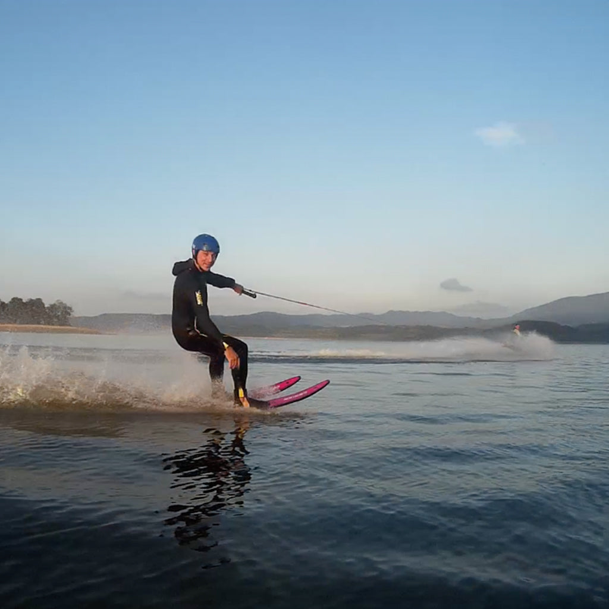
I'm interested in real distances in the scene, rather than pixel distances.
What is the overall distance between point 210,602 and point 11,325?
265 ft

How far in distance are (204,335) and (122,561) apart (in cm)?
712

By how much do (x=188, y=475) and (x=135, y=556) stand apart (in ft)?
7.00

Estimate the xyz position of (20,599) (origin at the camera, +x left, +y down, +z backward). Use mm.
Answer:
(1554, 1613, -3133)

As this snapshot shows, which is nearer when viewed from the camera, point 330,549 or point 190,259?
point 330,549

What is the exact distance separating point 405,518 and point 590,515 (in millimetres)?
1670

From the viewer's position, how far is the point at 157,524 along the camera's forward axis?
4359 millimetres

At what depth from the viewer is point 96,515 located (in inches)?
177

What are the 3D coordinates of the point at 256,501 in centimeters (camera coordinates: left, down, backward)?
(43, 173, -505)

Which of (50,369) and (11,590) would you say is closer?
(11,590)

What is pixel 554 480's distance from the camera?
6.09m

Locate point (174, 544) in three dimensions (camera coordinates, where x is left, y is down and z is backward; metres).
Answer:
(0.90, 1.67, -3.98)

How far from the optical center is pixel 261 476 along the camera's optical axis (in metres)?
5.92

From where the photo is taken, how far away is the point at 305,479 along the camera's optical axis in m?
5.84

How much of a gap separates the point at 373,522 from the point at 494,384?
47.0 ft

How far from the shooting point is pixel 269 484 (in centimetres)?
562

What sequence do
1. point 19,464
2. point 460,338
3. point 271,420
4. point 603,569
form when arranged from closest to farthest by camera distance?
point 603,569 → point 19,464 → point 271,420 → point 460,338

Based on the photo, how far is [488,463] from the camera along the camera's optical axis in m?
6.88

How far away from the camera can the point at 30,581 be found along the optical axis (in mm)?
3338

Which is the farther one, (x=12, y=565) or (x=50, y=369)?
(x=50, y=369)

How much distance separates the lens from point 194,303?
34.8 feet

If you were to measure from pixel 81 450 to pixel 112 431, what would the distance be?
1.39m

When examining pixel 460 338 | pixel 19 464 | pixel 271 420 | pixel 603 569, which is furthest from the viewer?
pixel 460 338
